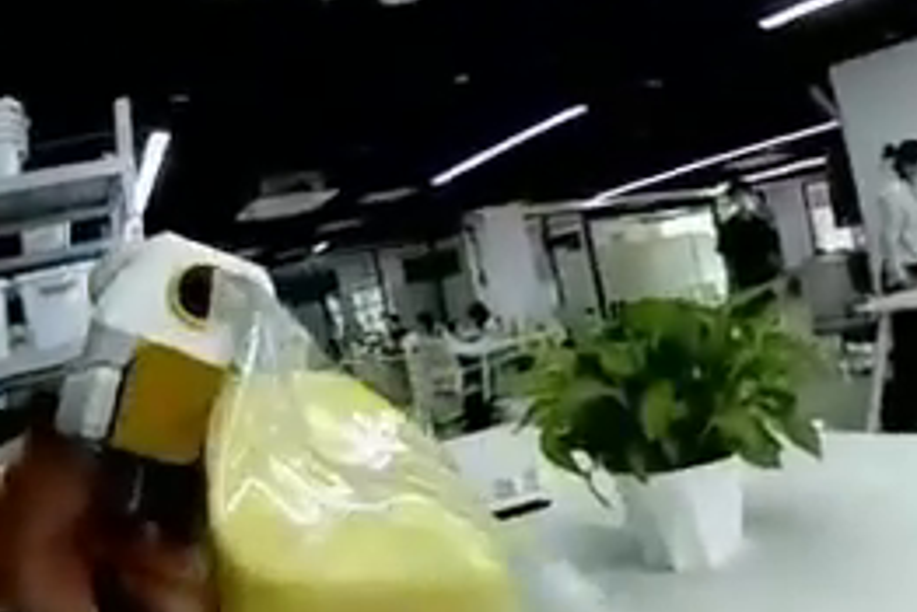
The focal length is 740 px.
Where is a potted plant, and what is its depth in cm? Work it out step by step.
Location: (684, 389)
Edges: (613, 479), (779, 318)
Span in the image = sqrt((779 - 613)^2 + (479 - 318)^2) = 231 px
Physical span: about 26.3 cm
Distance from the camera = focal length * physical span / span in the image = 740 * 26.3 / 231 = 84.3 cm
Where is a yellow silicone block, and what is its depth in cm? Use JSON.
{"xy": [362, 575], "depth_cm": 8.1}
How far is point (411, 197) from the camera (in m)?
5.975
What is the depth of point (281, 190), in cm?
559.1
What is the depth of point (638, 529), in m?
0.857
